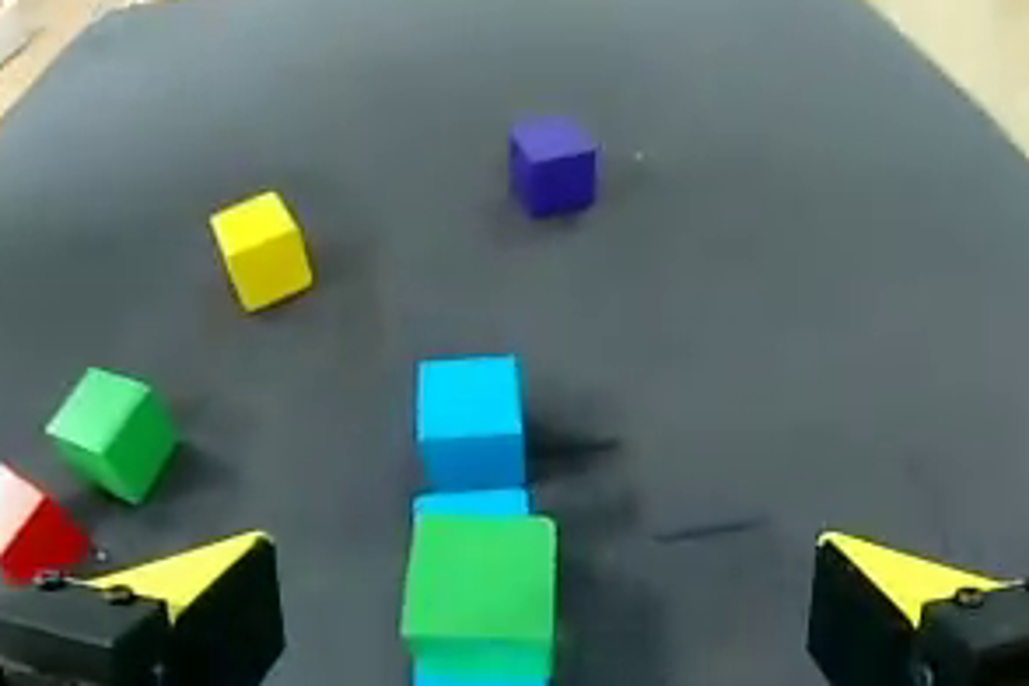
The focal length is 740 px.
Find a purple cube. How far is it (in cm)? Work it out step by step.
Pixel: (554, 155)
Opposite edges: (554, 117), (554, 215)
Size in the image = 215 − 117 = 98 px
True size ≈ 4.4 cm
Distance from the camera = focal length × true size ÷ size in the image = 740 × 4.4 ÷ 98 = 33.2 cm
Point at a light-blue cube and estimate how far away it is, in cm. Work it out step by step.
Pixel: (467, 397)
Opposite edges: (418, 425), (523, 425)
Size in the image = 523 − 418 = 105 px
True size ≈ 3.0 cm
Distance from the camera = focal length × true size ÷ size in the image = 740 × 3.0 ÷ 105 = 21.1 cm
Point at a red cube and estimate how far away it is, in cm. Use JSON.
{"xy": [8, 519], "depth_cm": 16.9}
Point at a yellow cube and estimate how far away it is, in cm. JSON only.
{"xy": [257, 232], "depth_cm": 27.1}
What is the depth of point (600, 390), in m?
0.26
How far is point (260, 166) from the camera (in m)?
0.36
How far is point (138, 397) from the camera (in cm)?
20.9
